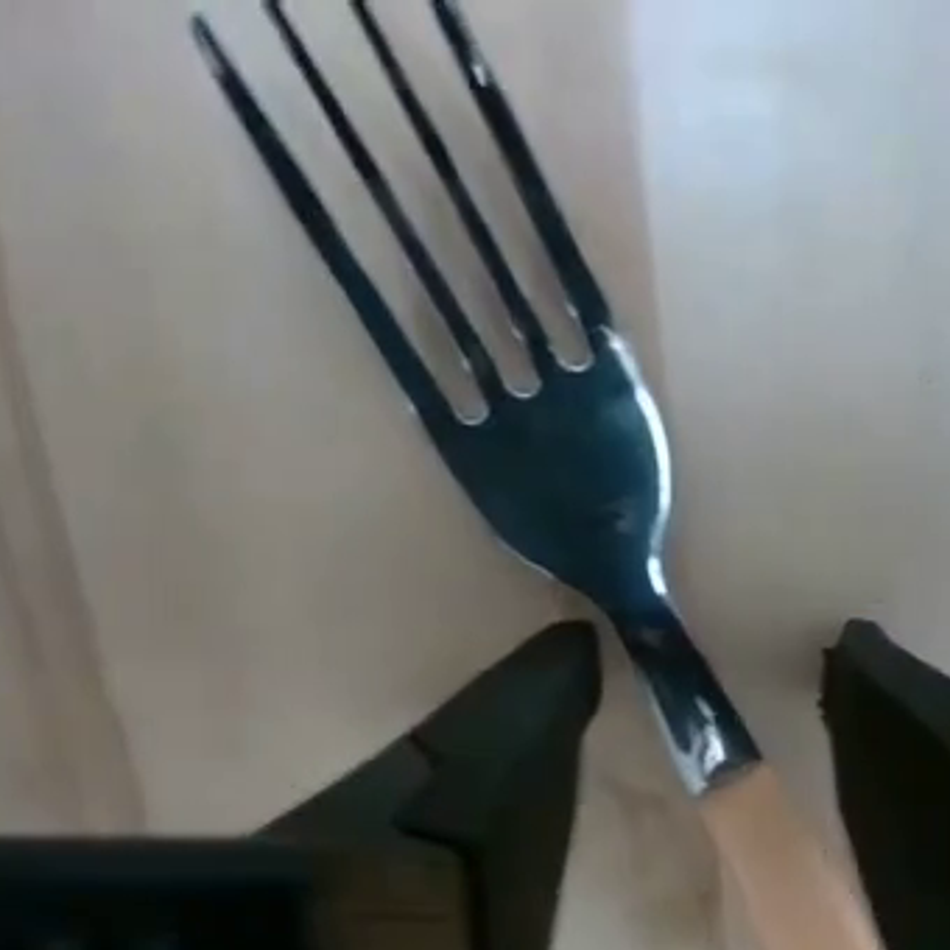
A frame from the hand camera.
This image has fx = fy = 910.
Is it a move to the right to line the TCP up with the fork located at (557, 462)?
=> No
